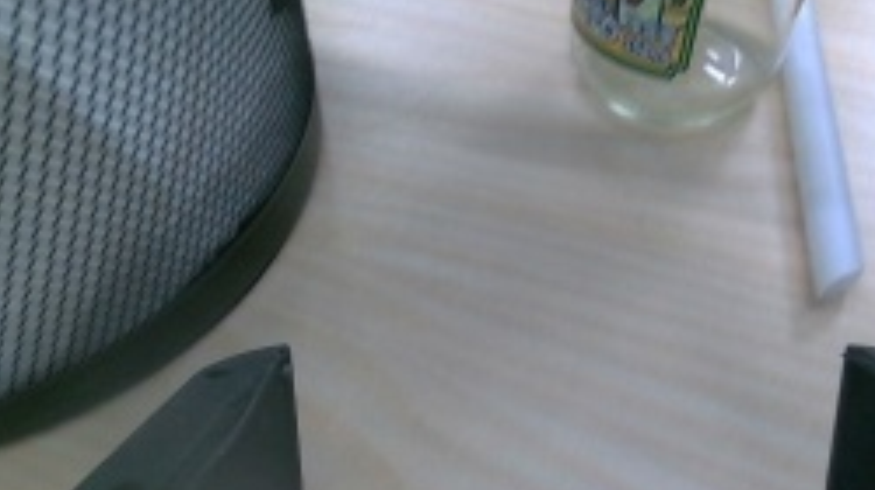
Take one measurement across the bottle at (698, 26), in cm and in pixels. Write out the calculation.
Actual size ≈ 5.7 cm
Opposite edges: (575, 26), (789, 26)
Size in the image = 789 − 575 = 214 px
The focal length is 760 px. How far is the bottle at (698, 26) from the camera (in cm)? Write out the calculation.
Depth = focal length × actual size ÷ size in the image = 760 × 5.7 ÷ 214 = 20.2 cm
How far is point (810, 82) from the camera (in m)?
0.226
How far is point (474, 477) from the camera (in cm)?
16.6
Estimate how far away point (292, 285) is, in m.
0.194
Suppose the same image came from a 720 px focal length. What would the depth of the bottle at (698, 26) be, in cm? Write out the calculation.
Depth = focal length × actual size ÷ size in the image = 720 × 5.7 ÷ 214 = 19.2 cm
